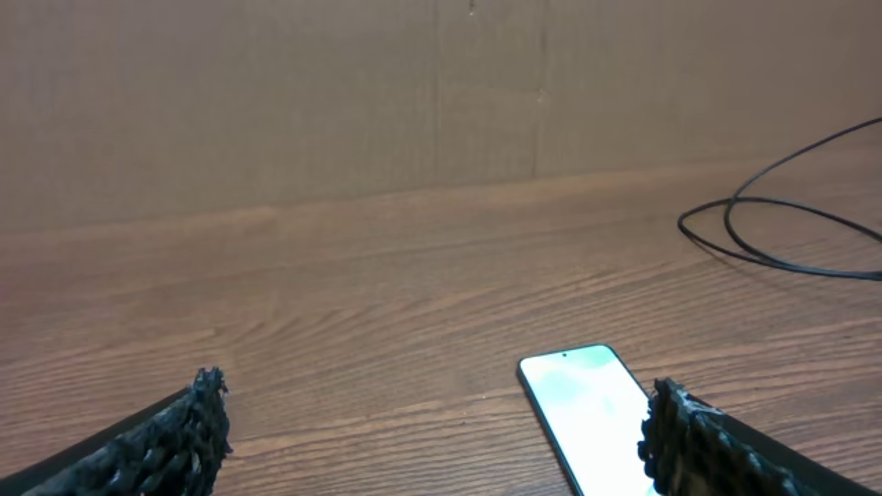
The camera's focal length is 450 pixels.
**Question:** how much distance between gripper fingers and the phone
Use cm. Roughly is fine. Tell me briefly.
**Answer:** Something like 24 centimetres.

